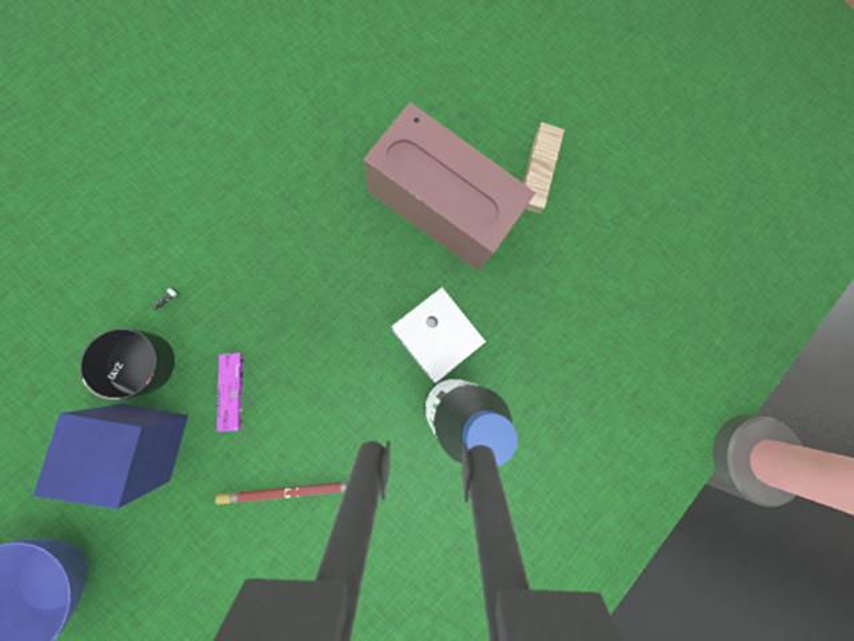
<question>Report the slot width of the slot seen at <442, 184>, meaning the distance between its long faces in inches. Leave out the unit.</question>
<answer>1.3</answer>
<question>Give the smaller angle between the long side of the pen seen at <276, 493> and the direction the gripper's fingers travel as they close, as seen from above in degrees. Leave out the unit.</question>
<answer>6</answer>
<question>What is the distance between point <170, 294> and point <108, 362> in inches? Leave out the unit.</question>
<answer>3.3</answer>
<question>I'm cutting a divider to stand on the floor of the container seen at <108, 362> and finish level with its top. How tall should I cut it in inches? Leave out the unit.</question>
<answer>1.0</answer>
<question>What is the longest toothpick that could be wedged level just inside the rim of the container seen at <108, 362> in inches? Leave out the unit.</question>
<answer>2.4</answer>
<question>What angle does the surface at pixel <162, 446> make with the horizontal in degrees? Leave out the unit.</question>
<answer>90</answer>
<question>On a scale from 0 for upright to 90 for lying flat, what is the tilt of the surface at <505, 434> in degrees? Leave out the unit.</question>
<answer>90</answer>
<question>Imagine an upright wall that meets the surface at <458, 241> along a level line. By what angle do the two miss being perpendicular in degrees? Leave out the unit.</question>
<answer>90</answer>
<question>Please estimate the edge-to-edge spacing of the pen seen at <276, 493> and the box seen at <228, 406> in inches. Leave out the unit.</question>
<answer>2.2</answer>
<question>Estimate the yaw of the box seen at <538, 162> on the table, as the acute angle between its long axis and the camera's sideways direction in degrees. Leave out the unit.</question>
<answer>74</answer>
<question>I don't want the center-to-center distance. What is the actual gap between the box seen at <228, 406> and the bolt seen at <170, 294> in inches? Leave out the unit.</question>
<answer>2.8</answer>
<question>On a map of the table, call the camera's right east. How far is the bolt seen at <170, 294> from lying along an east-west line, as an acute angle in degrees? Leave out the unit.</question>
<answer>45</answer>
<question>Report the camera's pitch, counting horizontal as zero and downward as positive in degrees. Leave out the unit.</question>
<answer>82</answer>
